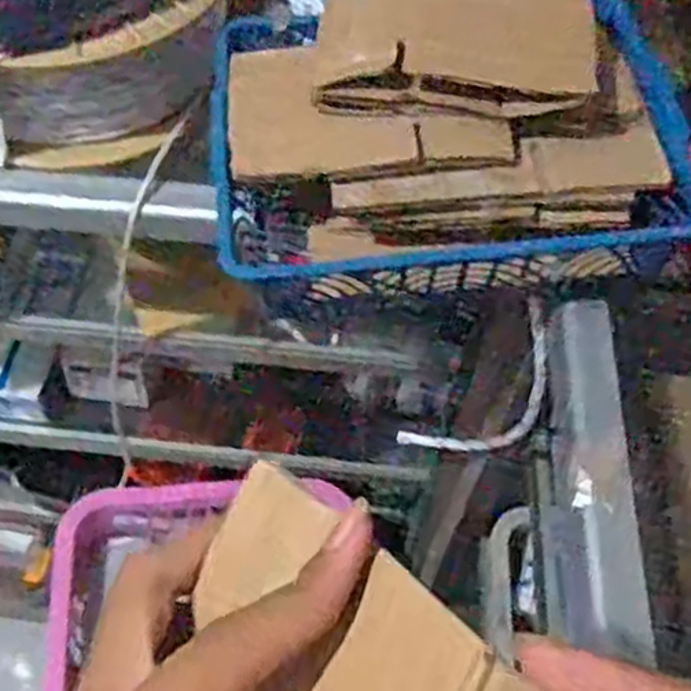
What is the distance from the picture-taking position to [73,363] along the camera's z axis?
105.7 centimetres

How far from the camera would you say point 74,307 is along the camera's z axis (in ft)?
3.639

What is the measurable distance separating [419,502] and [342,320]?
23.6 cm

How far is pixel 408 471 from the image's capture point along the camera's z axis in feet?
3.466

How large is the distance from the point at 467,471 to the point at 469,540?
7.3 centimetres

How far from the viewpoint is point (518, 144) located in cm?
60.3

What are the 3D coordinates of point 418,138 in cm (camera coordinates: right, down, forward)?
(4.6, -13.0, 59.8)

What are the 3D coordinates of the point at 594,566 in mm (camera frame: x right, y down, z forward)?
(132, 117, 538)

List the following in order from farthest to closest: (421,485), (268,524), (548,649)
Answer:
(421,485), (268,524), (548,649)

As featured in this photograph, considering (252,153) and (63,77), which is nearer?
(252,153)

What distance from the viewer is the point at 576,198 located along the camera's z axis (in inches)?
23.47

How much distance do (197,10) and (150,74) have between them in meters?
0.080

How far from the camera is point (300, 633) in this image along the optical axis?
240 mm

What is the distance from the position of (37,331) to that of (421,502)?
453 mm

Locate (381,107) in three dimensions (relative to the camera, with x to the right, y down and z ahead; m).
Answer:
(0.023, -0.151, 0.603)

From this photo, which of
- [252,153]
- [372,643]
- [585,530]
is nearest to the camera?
[372,643]

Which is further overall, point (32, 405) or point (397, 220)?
point (32, 405)

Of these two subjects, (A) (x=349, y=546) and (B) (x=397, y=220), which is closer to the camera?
(A) (x=349, y=546)

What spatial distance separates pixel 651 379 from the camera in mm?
620

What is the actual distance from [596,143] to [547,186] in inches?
1.74

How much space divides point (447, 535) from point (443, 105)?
1.852 ft

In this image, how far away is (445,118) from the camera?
0.597 metres

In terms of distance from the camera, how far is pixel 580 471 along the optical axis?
0.561 meters
